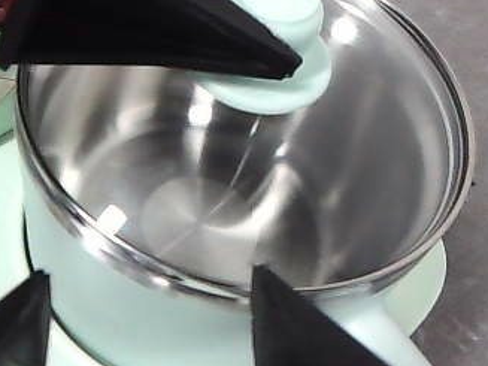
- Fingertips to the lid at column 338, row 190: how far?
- Approx. 18.0 centimetres.
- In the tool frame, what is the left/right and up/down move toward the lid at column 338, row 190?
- 7.9 centimetres to the right and 5.5 centimetres down.
